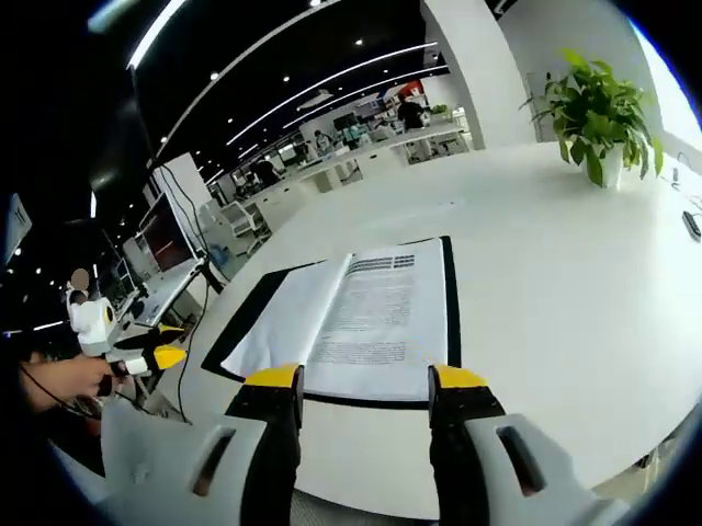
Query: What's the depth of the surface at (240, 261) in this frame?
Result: 323.2 centimetres
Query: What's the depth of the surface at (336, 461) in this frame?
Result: 17.1 centimetres
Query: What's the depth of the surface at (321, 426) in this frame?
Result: 21.1 centimetres
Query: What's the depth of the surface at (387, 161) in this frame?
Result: 223.2 centimetres
